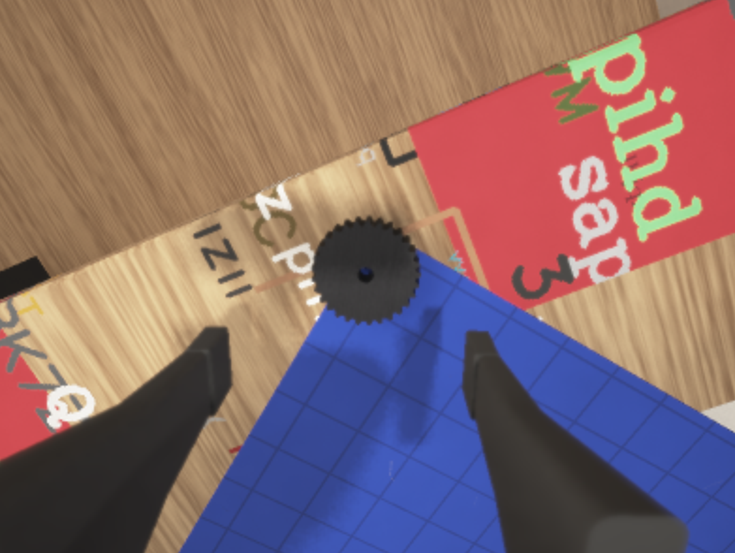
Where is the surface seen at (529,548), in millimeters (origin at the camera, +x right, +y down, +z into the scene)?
(26, 44, 83)

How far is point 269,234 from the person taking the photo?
201 millimetres

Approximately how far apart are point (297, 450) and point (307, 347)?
50 mm

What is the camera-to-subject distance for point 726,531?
23.5 centimetres

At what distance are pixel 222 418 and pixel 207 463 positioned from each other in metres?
0.03

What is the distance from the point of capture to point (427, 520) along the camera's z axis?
9.44 inches

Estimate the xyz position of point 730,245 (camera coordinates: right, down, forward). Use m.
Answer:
(0.139, -0.012, 0.194)

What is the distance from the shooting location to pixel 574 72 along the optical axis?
17.7 centimetres

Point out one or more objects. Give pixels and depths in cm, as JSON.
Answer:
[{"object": "gear", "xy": [365, 288], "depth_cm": 19.4}]

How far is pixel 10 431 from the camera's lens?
0.24 meters

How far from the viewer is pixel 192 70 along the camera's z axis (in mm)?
897

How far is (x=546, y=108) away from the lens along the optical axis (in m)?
0.18

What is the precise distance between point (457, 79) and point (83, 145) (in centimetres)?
66.7

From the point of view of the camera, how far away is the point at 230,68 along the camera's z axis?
2.929 ft
